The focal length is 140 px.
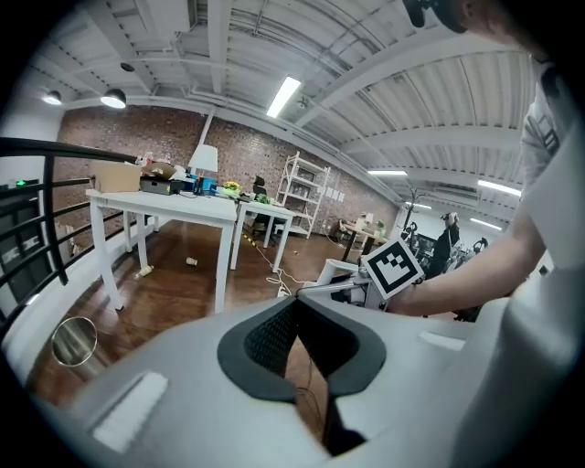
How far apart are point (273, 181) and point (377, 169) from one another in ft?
12.765

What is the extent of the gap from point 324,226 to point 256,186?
2932mm

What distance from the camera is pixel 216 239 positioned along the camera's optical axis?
2019mm

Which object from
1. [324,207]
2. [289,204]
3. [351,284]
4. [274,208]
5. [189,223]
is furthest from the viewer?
[324,207]

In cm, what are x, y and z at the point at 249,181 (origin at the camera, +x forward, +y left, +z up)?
(335.5, 113.0, 126.4)

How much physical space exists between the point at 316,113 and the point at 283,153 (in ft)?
4.855

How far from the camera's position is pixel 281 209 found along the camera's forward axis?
1.593 metres

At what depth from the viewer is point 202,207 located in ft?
1.960

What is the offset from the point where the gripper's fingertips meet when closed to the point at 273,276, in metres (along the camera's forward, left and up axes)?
(1.466, 0.236, -0.489)

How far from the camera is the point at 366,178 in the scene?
490.8cm

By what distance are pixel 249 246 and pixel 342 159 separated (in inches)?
156.10

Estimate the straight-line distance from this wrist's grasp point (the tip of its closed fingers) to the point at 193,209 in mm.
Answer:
636

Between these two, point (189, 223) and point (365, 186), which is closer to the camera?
point (189, 223)

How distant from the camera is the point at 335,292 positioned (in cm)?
19.7

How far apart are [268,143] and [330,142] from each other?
201.3cm

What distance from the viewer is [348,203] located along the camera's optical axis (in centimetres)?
496.0

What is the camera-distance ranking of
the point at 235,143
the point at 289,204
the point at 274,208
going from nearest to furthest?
the point at 274,208, the point at 235,143, the point at 289,204

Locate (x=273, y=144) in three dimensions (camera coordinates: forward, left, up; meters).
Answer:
(3.301, 0.512, 2.268)

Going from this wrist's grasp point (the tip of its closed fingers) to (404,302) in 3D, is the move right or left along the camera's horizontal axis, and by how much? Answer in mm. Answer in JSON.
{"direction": "right", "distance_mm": 158}

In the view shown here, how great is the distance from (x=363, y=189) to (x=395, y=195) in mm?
1571

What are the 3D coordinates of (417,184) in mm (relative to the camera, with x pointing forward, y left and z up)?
(4026, -4658, 1745)

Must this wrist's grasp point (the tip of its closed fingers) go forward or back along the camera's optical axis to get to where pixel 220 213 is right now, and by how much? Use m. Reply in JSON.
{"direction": "forward", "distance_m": 0.487}

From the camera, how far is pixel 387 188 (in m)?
5.113

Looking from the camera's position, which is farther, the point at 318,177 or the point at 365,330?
the point at 318,177

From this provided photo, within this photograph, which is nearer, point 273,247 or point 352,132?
point 273,247

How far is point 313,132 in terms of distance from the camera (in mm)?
3577

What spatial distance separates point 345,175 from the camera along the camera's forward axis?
4518 millimetres
